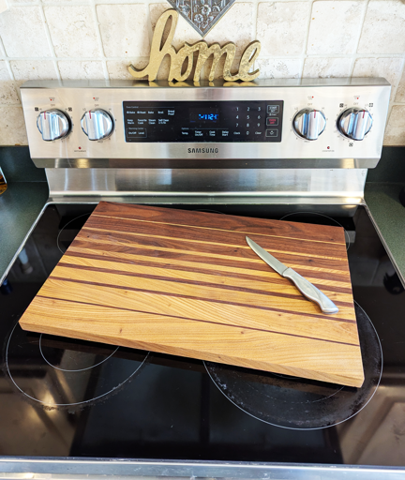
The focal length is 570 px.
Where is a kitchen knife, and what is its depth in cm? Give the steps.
Location: (295, 278)
Opposite edges: (246, 238), (337, 312)
Span in the image = sqrt((337 - 246)^2 + (312 - 238)^2) = 117 px
Real span: about 21.1 cm
Distance from the camera = focal length * real span / span in the image = 570 * 21.1 / 117 = 102.8 cm
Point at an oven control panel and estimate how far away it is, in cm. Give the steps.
Location: (206, 124)
Opposite edges: (26, 124), (383, 124)
Span in the image = 383 - 26 = 357 px
Real span: about 74.7 cm
Distance from the camera = focal length * real span / span in the image = 570 * 74.7 / 357 = 119.3 cm
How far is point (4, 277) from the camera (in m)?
1.09
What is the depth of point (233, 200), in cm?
132.5
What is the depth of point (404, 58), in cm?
119.2
